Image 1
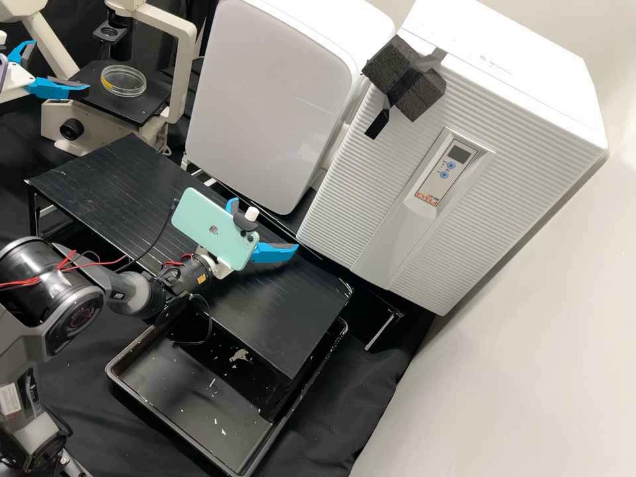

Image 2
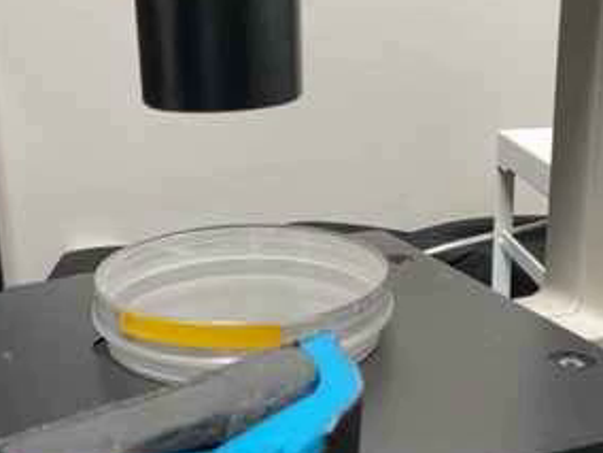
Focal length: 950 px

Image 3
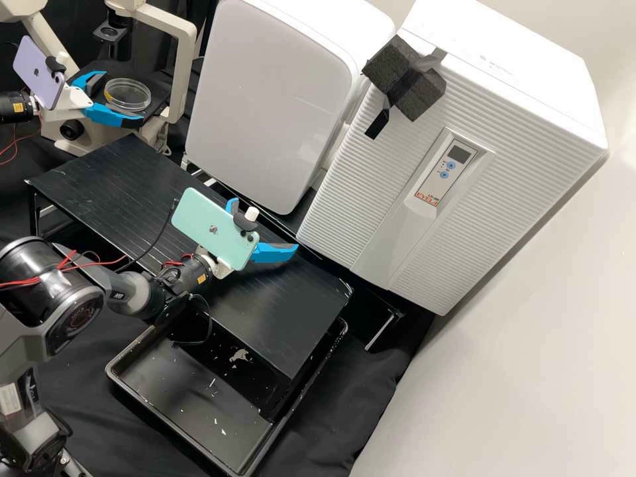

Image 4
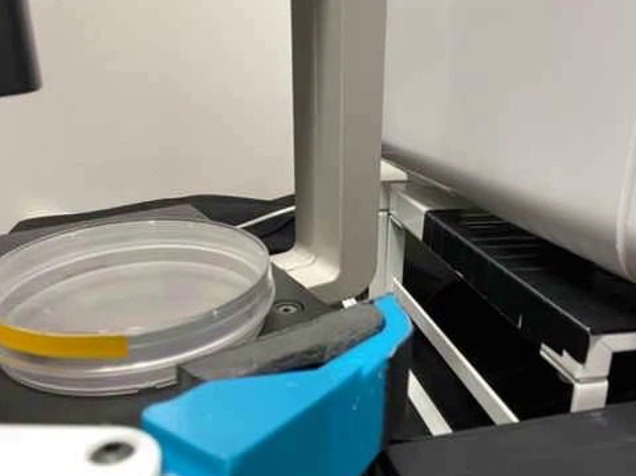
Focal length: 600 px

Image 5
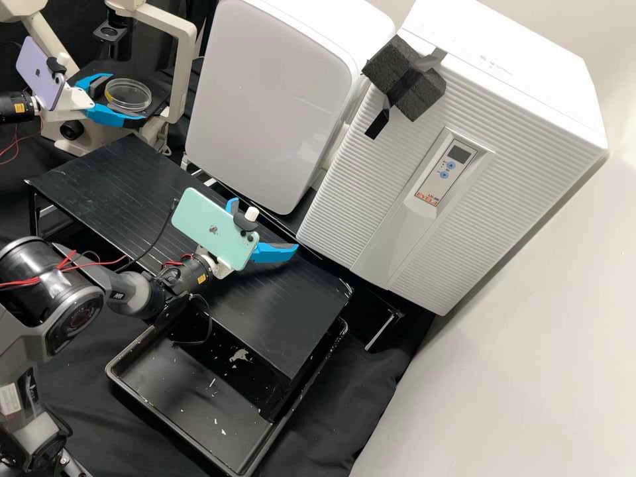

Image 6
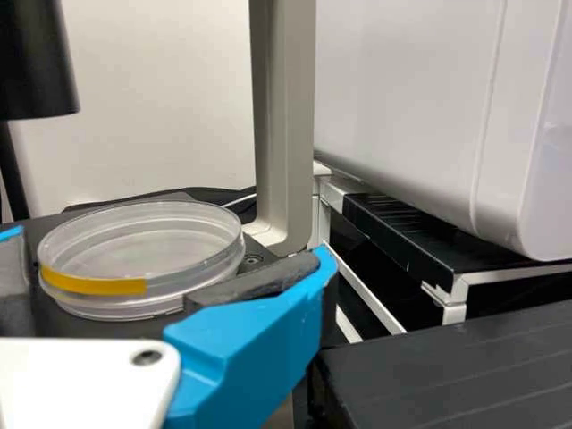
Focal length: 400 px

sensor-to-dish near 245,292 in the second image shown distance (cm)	27
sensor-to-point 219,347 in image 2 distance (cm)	25
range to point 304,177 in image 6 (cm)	23
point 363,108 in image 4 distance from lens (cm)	22
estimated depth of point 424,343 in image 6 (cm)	17
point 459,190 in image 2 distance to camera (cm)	90
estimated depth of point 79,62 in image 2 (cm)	88
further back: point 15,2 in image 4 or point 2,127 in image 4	point 2,127 in image 4
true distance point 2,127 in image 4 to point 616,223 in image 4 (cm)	62
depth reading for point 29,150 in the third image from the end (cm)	65
